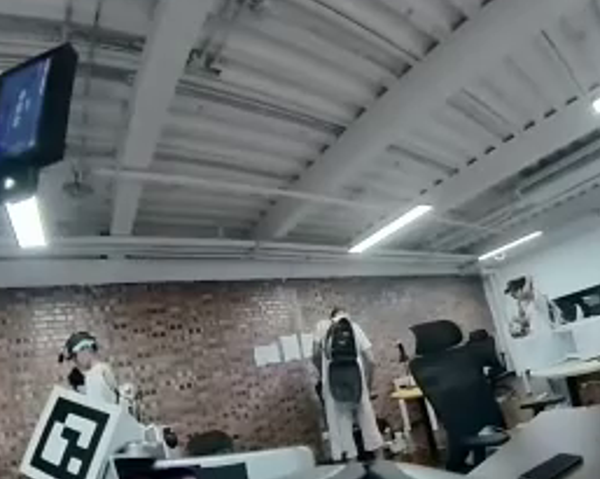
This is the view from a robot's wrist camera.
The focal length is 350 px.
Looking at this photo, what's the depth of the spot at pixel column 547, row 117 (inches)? 118.0 in.
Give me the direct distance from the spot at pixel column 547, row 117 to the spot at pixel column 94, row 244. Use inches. 178.1 in.
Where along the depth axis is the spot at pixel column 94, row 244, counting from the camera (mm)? 3206 mm.
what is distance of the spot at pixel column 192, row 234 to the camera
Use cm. 433.7 cm.
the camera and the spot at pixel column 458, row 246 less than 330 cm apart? Nope.
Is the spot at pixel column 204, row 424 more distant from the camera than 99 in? Yep.
